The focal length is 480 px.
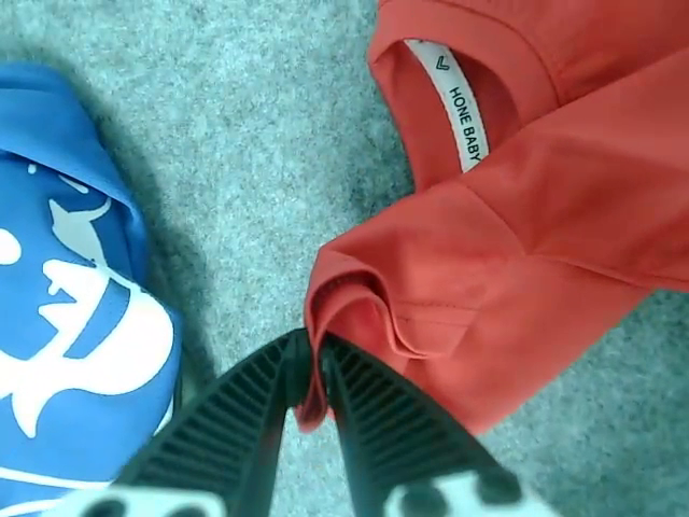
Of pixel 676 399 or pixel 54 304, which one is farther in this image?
pixel 676 399

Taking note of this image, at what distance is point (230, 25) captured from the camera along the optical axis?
18.1 cm

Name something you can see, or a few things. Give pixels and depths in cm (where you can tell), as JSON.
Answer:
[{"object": "red shirt", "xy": [517, 248]}, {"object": "blue shirt", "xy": [75, 324], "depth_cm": 16.1}]

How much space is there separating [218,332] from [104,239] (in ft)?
0.190

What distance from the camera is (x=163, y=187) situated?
0.636ft

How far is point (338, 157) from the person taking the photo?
0.185 metres

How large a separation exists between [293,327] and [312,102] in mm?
89

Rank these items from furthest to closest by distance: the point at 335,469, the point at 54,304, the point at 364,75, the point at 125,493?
the point at 335,469
the point at 364,75
the point at 54,304
the point at 125,493

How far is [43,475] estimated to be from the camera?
16.9cm

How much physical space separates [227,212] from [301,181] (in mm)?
33

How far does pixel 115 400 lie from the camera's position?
171 mm

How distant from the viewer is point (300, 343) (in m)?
0.124

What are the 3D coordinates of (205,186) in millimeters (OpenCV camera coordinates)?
(-55, -29, 192)

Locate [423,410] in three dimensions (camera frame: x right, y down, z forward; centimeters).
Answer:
(1.6, 3.0, 9.6)

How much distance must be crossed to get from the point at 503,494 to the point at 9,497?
17.5 centimetres

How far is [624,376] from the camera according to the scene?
0.620 feet

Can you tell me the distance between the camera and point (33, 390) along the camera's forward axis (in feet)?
0.532

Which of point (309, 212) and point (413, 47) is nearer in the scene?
point (413, 47)
